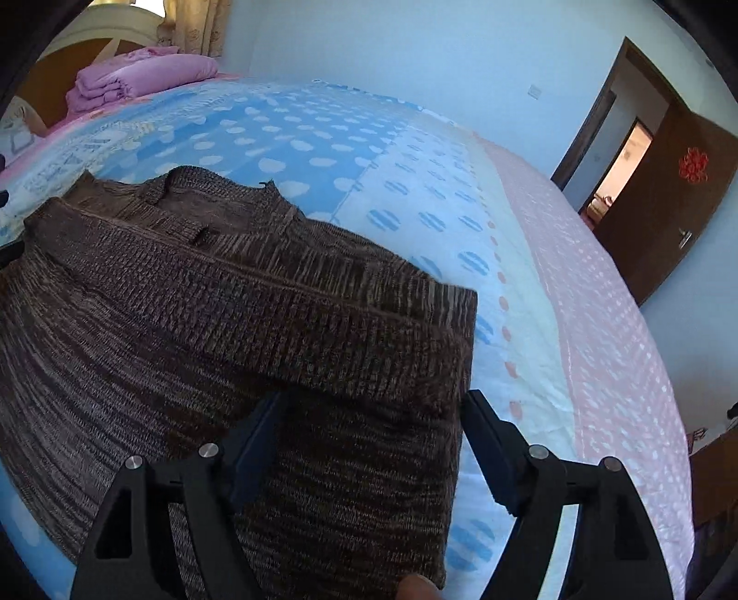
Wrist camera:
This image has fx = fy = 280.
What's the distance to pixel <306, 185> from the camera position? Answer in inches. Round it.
about 10 in
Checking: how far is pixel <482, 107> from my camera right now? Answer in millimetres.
about 1402 mm
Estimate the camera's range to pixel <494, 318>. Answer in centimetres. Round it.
about 20 cm
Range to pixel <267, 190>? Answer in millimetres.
about 187 mm
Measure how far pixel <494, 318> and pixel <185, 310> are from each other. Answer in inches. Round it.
about 8 in
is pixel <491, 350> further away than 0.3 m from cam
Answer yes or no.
no
